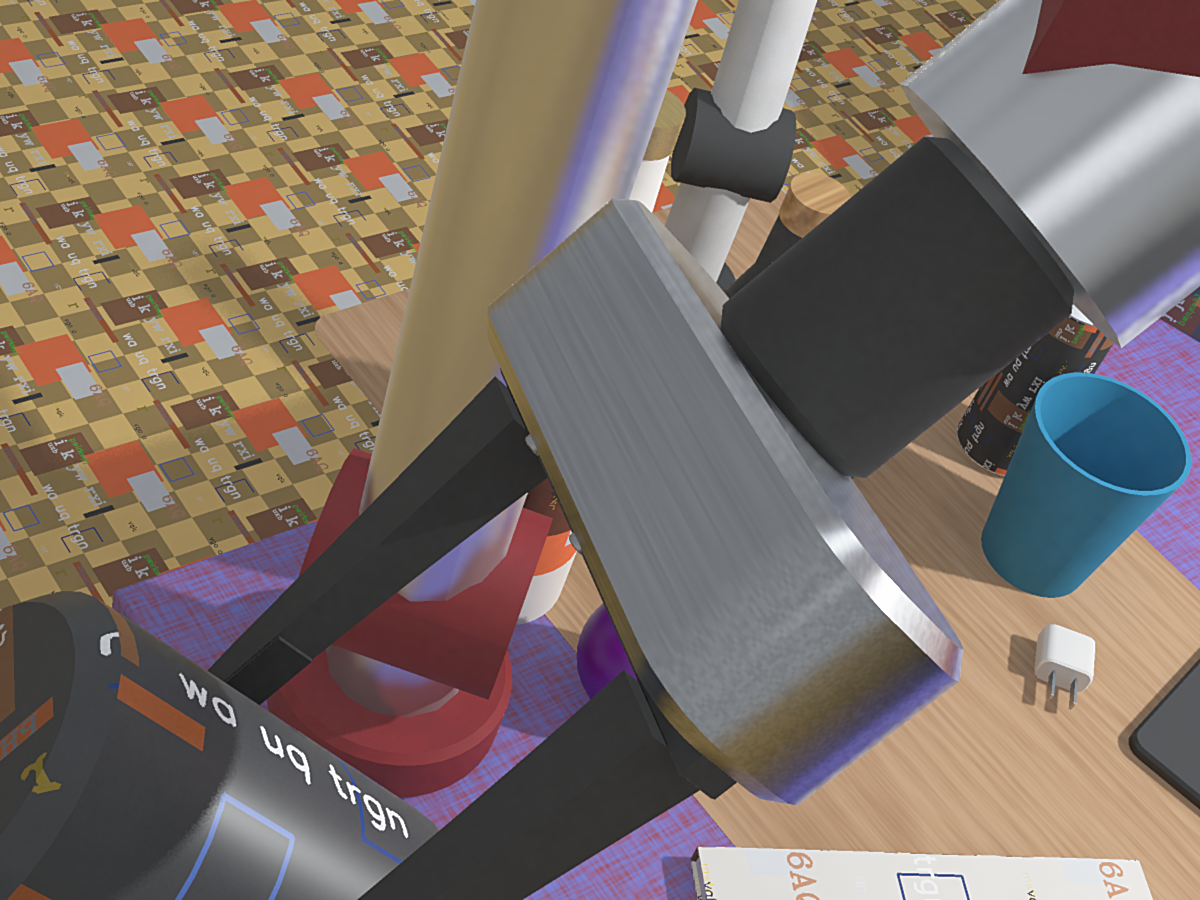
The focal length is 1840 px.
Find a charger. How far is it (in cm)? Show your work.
Location: (1064, 660)
Edge pixels: (1035, 664), (1093, 670)
Span in pixels = √((1093 - 1035)² + (670 - 664)²) = 58 px
Actual span ≈ 3.1 cm
Depth = focal length · actual span / span in pixels = 1840 · 3.1 / 58 = 98.3 cm
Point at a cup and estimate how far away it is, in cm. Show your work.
Location: (1065, 504)
Edge pixels: (987, 560), (1149, 397)
Span in pixels = √((1149 - 987)² + (560 - 397)²) = 230 px
Actual span ≈ 12.8 cm
Depth = focal length · actual span / span in pixels = 1840 · 12.8 / 230 = 102.4 cm
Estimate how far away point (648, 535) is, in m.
0.329
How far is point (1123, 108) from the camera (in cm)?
32.0
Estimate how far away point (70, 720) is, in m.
0.340
